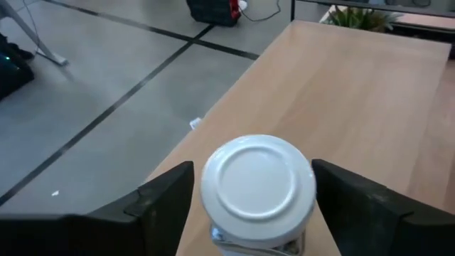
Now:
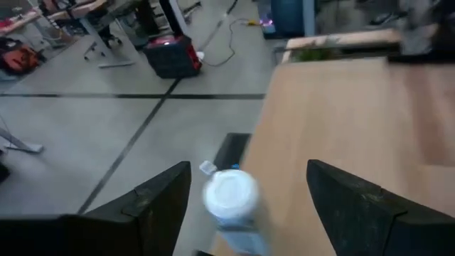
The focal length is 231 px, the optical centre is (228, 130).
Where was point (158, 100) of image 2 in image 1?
[185, 43]
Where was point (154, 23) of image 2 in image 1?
out of view
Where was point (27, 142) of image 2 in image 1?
[54, 52]
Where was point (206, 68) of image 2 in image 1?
[244, 21]
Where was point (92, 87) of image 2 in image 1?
[126, 12]
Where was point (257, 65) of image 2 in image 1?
hidden
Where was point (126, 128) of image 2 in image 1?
[147, 63]
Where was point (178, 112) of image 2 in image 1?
[201, 60]
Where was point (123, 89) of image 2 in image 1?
[155, 22]
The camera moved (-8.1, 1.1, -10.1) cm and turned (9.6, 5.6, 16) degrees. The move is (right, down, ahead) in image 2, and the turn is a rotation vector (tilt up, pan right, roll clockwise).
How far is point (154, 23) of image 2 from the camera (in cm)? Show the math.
In image 1: out of view, so can't triangulate
Depth by eye: about 344.3 cm
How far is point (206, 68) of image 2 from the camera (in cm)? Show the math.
In image 1: (244, 21)
Lens distortion: small
Without the rotation = (244, 21) rotated by (-9.6, -5.6, -16) degrees = (198, 67)
Shift in x = 198 - 206 = -8 px, too small to triangulate
Depth by eye: about 273.7 cm
